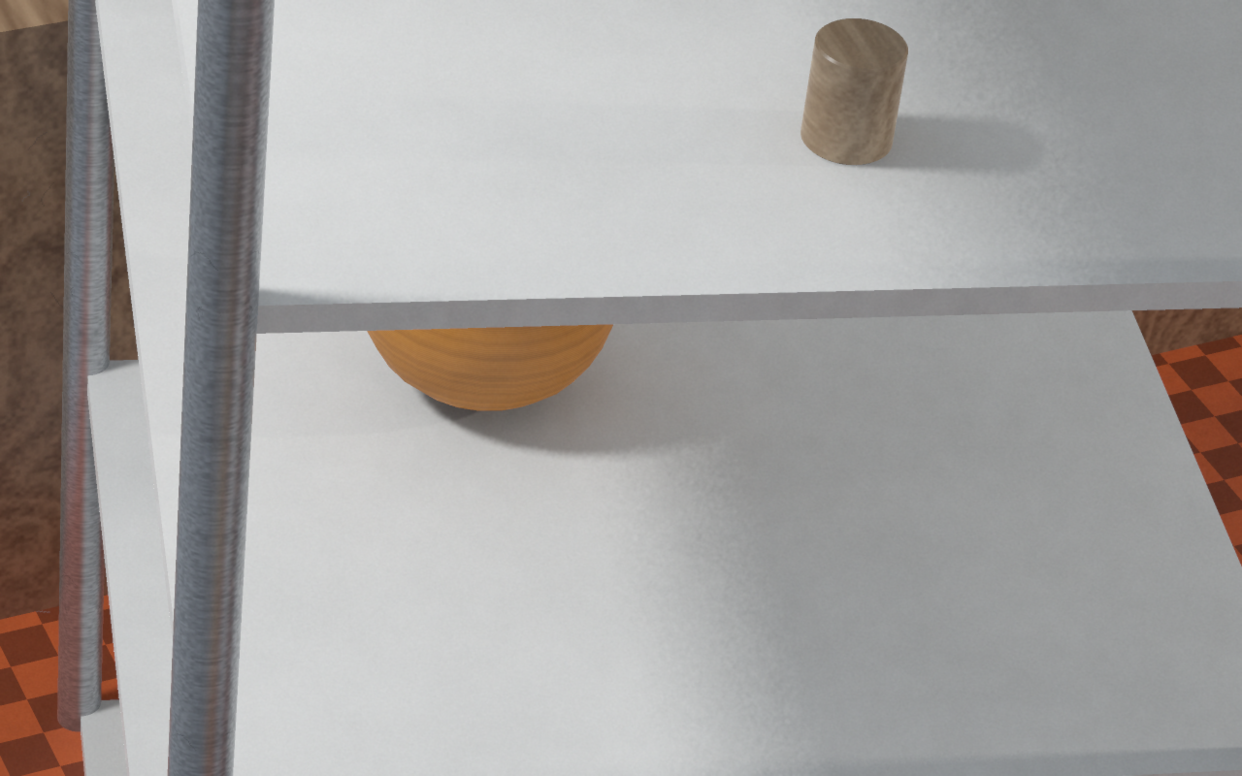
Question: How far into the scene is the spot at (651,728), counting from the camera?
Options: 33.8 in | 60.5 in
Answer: 33.8 in

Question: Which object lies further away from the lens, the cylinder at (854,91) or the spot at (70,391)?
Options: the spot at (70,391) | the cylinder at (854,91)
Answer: the spot at (70,391)

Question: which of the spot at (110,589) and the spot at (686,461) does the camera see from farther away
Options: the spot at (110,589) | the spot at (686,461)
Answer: the spot at (110,589)

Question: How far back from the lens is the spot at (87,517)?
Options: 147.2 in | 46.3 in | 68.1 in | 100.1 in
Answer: 46.3 in

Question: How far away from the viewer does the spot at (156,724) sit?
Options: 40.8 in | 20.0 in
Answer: 40.8 in

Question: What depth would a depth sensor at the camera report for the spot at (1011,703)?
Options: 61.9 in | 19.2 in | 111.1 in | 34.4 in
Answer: 34.4 in

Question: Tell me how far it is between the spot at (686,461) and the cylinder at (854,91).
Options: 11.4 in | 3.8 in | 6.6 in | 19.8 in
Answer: 6.6 in

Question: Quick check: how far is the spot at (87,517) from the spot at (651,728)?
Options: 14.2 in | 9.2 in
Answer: 14.2 in

